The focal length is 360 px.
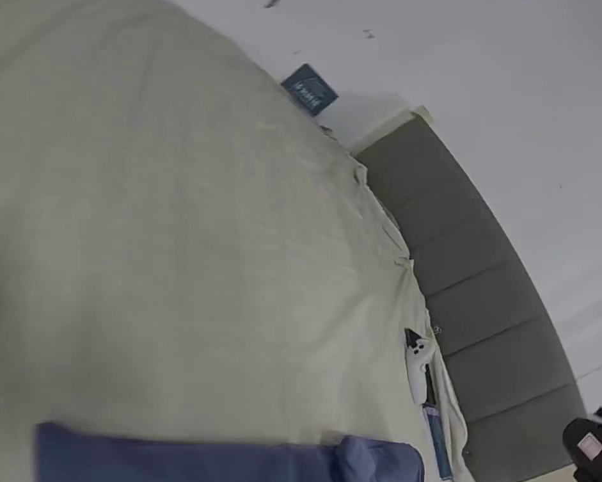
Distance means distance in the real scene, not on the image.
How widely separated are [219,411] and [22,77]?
13.77 inches

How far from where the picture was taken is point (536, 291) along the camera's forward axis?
0.716m

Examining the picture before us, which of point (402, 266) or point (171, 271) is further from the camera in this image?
point (402, 266)

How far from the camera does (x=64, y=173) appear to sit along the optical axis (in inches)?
9.71

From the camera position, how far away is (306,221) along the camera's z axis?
23.07 inches

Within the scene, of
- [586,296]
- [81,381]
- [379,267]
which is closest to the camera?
[81,381]

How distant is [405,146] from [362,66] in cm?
29.8

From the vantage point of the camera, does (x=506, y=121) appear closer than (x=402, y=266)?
No

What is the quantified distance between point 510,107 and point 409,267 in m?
0.968

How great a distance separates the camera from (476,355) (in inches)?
28.61

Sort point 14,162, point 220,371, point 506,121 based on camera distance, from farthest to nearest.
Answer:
point 506,121 > point 220,371 > point 14,162

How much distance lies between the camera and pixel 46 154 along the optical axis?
23.9 centimetres

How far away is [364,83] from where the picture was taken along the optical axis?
3.869 feet

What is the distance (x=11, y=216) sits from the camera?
190 mm

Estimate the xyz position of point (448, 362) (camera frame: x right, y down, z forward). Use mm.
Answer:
(342, 264, 755)

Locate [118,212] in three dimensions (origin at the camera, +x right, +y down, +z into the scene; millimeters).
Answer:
(-148, -29, 276)

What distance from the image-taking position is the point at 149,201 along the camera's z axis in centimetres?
31.3

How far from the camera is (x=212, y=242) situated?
35.8cm

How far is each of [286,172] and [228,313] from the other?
36.7 cm

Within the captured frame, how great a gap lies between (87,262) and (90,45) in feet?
1.061

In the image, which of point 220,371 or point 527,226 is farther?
point 527,226

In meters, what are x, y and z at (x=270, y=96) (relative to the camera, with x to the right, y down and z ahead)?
(-0.072, -0.367, 0.883)

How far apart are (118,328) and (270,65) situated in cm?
104.2
